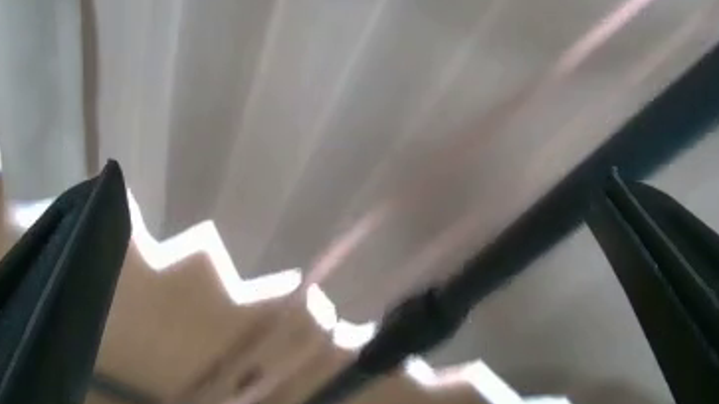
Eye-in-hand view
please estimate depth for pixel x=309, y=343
I'd say 1166 millimeters.
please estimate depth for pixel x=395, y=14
I'd say 628 millimeters.
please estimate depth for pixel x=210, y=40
I'd say 734 millimeters.
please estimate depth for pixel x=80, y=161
I'd say 1019 millimeters.
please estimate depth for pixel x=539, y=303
I'd say 958 millimeters.
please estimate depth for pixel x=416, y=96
I'd say 706 millimeters.
